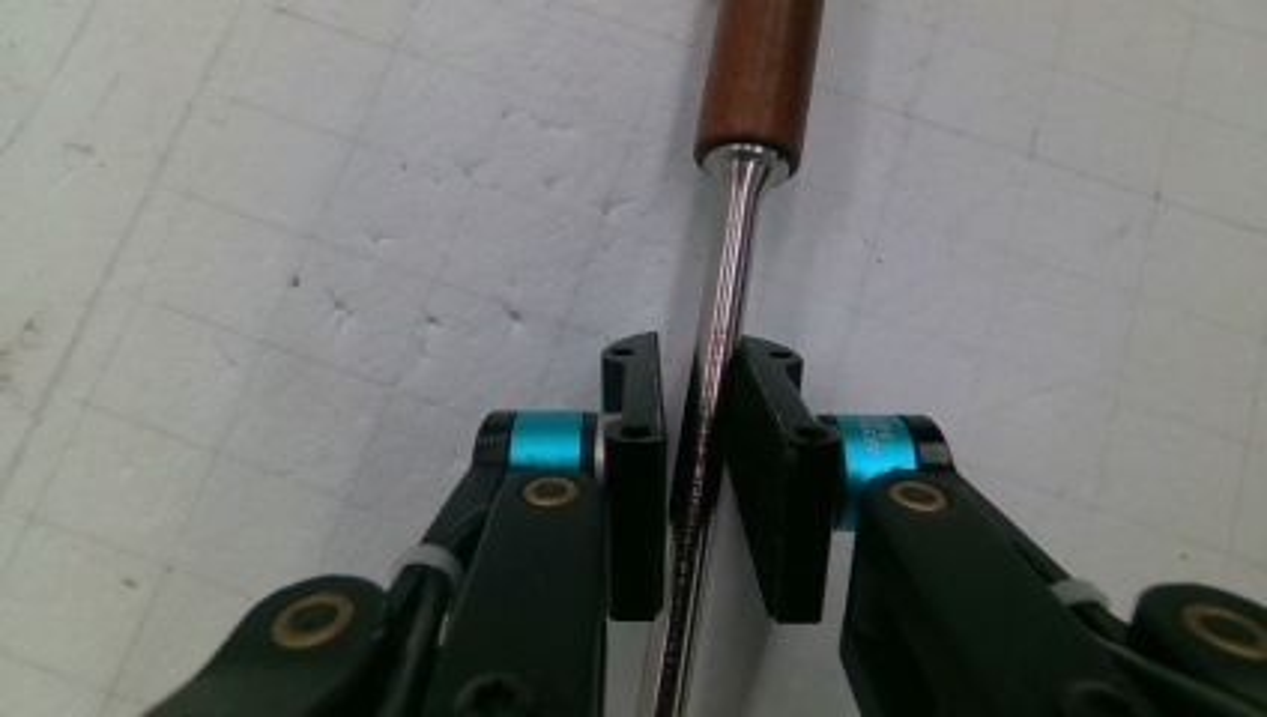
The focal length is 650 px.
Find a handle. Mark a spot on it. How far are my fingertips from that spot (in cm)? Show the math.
Where the fingertips would meet: pixel (689, 401), depth: about 11.4 cm
Handle: pixel (757, 85), depth: about 9.2 cm
Ahead = object depth - fingertip depth = 9.2 - 11.4 = -2.2 cm
Right of the fingertips: about 0.8 cm
Down from the fingertips: about -4.6 cm
Straight-line distance = sqrt(ahead^2 + right^2 + down^2) = sqrt((-2.2)^2 + 0.8^2 + (-4.6)^2) = 5.2 cm
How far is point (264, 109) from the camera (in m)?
0.12
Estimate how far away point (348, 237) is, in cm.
11.4
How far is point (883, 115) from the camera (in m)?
0.12
